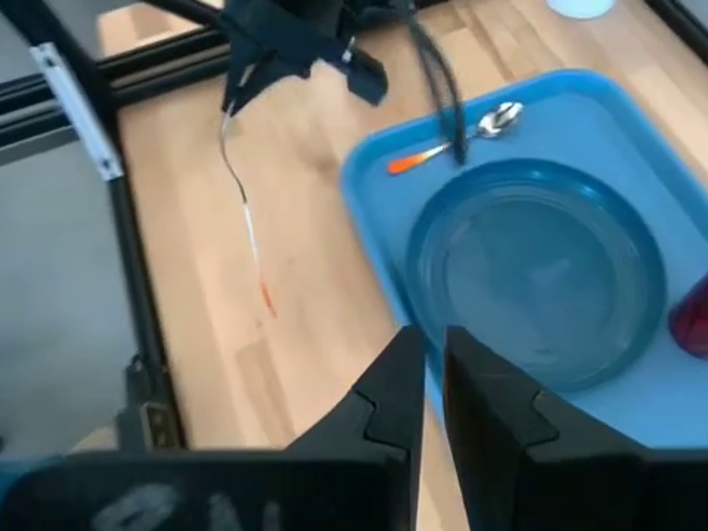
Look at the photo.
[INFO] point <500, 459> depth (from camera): 69 millimetres.
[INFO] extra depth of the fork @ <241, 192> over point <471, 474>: 482 millimetres.
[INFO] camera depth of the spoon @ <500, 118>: 536 millimetres.
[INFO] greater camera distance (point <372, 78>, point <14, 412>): Point <14, 412>.
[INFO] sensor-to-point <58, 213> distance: 1651 millimetres.
